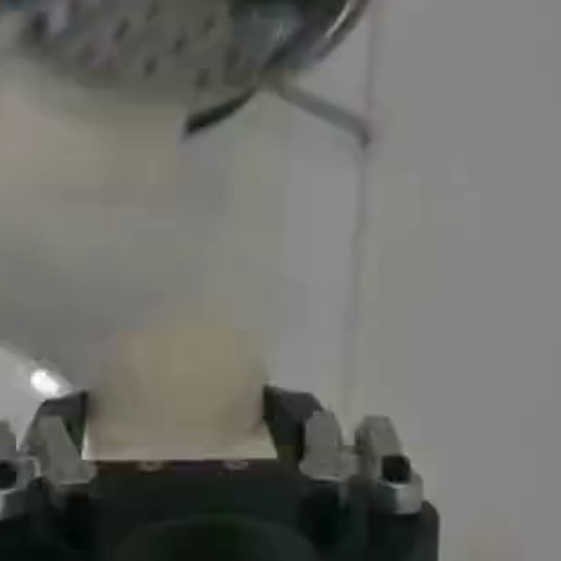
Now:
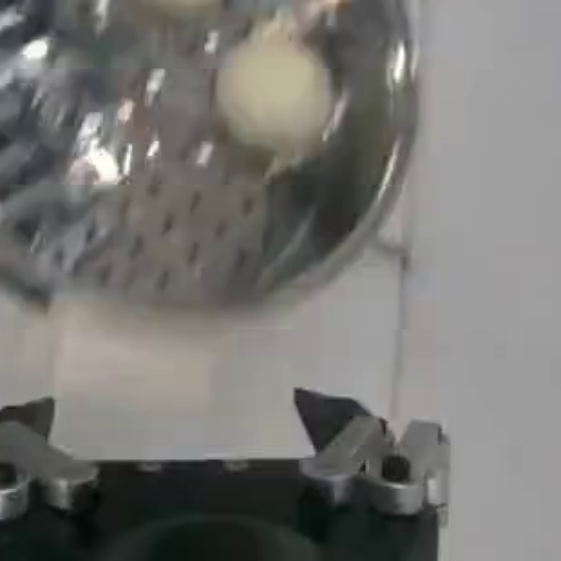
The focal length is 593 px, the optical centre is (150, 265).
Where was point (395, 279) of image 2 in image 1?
[354, 154]
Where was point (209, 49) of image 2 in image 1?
out of view
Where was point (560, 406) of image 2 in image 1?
[522, 256]
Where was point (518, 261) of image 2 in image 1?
[481, 119]
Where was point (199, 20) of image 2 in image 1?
out of view
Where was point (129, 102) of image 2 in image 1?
out of view
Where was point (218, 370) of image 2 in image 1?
[175, 238]
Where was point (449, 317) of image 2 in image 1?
[409, 187]
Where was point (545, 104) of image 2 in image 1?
out of view
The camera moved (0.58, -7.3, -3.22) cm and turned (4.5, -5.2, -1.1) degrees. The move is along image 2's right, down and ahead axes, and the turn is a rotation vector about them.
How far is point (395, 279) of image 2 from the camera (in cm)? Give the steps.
In image 1: (354, 154)
Lens distortion: small
With the camera's turn undone = (354, 154) rotated by (-4.5, 5.2, 1.1) degrees = (415, 203)
Parallax in y = 203 − 279 = -76 px
Pixels from centre = 203 − 265 = -62 px
Depth = (focal length × move down − pixels from centre × move ahead) / parallax = (593 × (-7.3) − (-62) × (-3.22)) / (-76) = (-4328.9 − 199.64) / (-76) = -4528.54 / (-76) = 59.6 cm
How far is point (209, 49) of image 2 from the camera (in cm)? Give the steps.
In image 1: out of view, so can't triangulate
Estimated depth ≈ 37.1 cm
